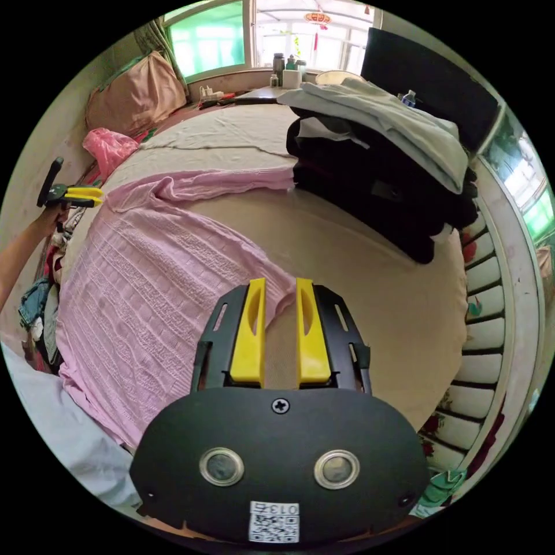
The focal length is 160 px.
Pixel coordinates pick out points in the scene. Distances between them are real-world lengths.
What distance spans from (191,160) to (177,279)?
318 millimetres

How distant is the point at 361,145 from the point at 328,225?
12.9 centimetres

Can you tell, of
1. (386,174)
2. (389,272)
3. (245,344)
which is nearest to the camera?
(245,344)

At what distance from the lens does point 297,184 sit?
0.250m

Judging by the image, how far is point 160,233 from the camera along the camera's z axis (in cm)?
22.7

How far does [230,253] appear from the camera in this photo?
0.722 feet

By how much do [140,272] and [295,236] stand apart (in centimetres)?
25.5

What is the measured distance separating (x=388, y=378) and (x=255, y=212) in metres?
0.316

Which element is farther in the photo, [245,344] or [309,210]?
[309,210]

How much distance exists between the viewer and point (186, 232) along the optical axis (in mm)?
232

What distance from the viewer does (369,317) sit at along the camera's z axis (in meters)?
0.197

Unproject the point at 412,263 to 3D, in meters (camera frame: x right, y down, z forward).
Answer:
(0.227, -0.031, 0.221)

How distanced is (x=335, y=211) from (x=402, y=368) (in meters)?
0.266

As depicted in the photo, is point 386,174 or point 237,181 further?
point 237,181

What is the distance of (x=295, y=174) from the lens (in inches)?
9.24

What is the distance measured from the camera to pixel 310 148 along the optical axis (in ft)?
0.589

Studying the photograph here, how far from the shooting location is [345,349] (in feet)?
0.224

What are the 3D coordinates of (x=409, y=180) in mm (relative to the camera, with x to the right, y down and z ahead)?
(168, -131, 144)

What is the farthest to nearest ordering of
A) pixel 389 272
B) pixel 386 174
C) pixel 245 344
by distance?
pixel 389 272
pixel 386 174
pixel 245 344

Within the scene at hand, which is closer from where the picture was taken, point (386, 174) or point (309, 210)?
point (386, 174)

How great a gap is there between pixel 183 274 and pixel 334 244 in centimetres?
22.0

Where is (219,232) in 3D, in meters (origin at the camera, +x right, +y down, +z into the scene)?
(-0.088, -0.075, 0.226)

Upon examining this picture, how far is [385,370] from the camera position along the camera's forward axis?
174 mm
